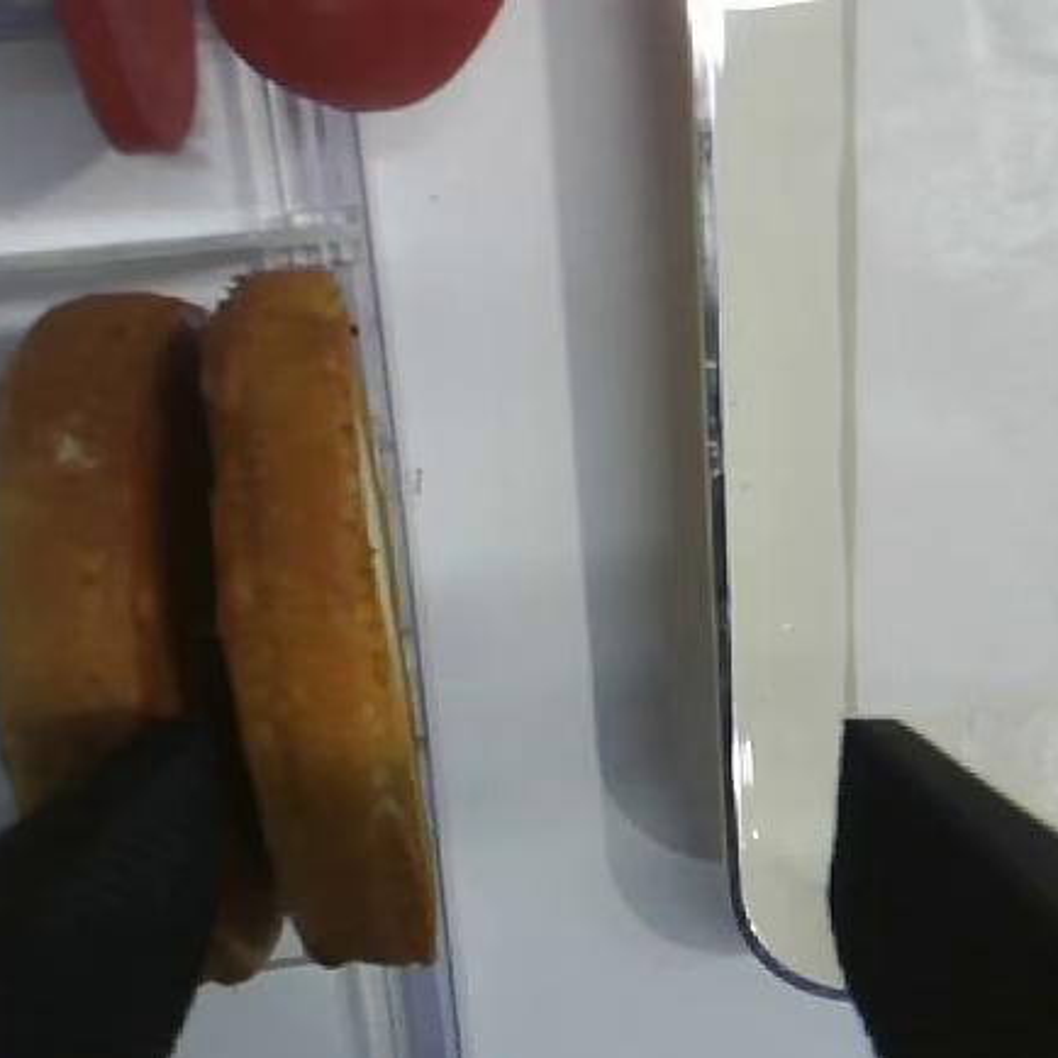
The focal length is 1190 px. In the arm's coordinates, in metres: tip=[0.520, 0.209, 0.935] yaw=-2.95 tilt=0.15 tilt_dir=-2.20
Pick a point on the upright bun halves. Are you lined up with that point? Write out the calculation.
Upright bun halves: at (315, 625)
Where the gripper would land: (456, 517)
Gap right in the image ≈ -0.022 m
Gap up in the image ≈ 0.016 m (as if seen from straight overhead; perspective puts the point's pixel below the landing spot)
Image right, in the arm's axes = (cos(yaw), sin(yaw)) = (cos(-2.95), sin(-2.95)) = (-0.982, -0.190)
Image up, in the arm's axes = (-sin(yaw), cos(yaw)) = (0.190, -0.982)
Move = gap right · image right + gap up · image up = -0.022 · (-0.982, -0.190) + 0.016 · (0.190, -0.982) = (0.025, -0.012) m
Goal = tip + move = (0.520, 0.209) + (0.025, -0.012) = (0.545, 0.197) m
Distance to move = √(0.025² + (-0.012)²) = 0.028 m
Lined up (within 0.02 m)? 0.028 ≥ 0.02, so no
